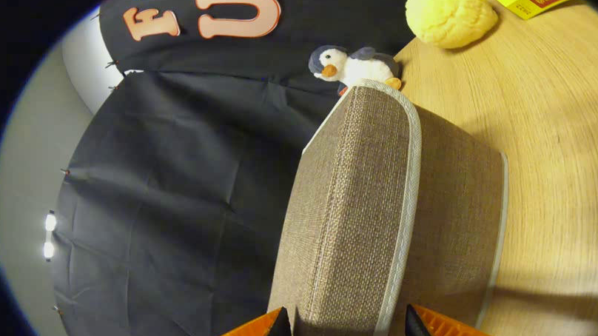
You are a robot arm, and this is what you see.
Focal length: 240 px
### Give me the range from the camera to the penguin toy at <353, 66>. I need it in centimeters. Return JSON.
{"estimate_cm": 49}

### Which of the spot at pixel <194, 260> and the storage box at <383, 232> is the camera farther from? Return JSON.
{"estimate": "spot at pixel <194, 260>"}

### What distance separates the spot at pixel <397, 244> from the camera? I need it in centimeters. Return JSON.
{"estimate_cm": 12}

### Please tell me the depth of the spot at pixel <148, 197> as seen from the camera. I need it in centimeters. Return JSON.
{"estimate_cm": 84}

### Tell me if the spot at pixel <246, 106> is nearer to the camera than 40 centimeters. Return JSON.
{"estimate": false}

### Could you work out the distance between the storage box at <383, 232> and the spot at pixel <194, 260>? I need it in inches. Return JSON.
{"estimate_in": 33}

